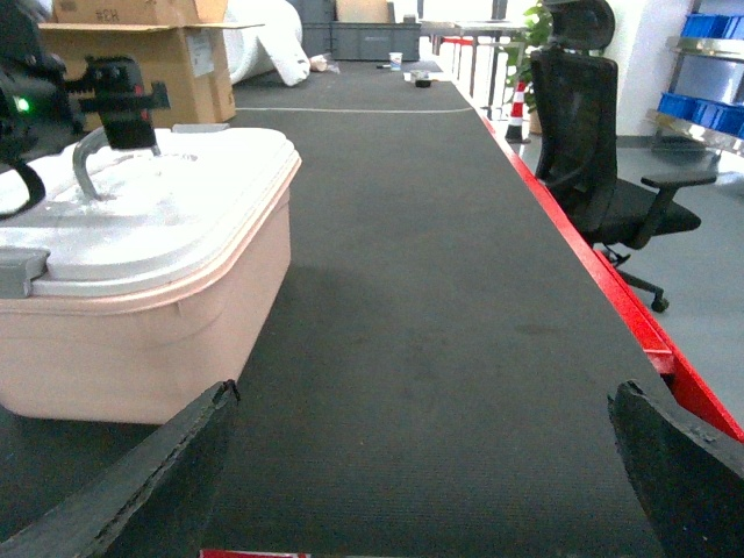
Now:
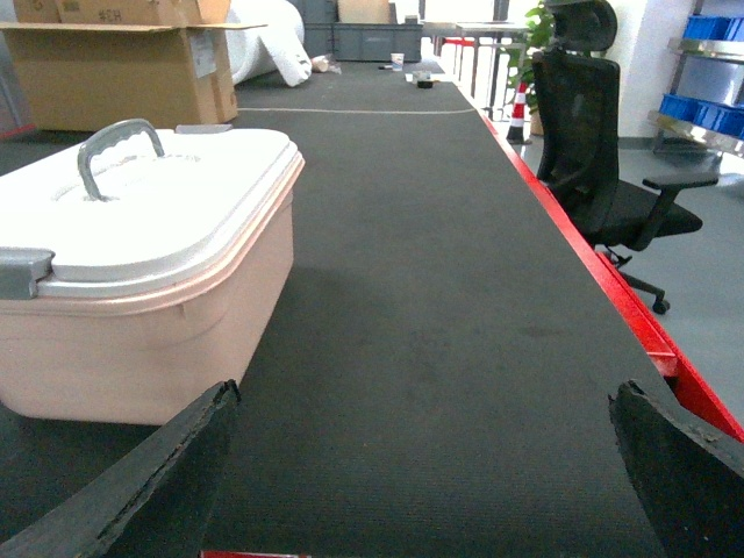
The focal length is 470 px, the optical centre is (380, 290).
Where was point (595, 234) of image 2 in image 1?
[594, 232]
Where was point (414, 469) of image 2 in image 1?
[411, 467]
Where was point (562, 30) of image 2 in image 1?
[560, 29]
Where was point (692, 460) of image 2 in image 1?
on the gripper
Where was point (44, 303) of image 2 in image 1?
[39, 302]
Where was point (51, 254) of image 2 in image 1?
[46, 253]
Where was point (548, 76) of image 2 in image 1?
[546, 74]
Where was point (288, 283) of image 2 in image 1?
[286, 282]
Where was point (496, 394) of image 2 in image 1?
[494, 392]
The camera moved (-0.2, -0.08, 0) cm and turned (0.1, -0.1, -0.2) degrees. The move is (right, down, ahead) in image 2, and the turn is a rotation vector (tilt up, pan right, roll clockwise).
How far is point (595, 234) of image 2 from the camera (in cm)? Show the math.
Match in image 1: (594, 232)
Lens distortion: small
With the camera's turn undone = (594, 232) rotated by (-0.1, 0.1, 0.2) degrees = (595, 234)
Shift in x = 595 - 595 = 0 px, too small to triangulate
Depth: about 167.7 cm
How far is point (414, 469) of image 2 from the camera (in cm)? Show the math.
Match in image 1: (411, 467)
Lens distortion: small
With the camera's turn undone = (411, 467) rotated by (-0.1, 0.1, 0.2) degrees = (411, 468)
Shift in x = 411 - 414 = -3 px, too small to triangulate
Depth: about 35.0 cm
